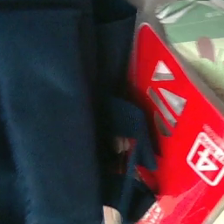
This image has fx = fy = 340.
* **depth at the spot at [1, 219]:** 16 cm
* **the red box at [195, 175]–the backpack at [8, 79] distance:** 9 cm
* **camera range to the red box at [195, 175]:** 15 cm
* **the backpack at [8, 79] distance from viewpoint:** 14 cm
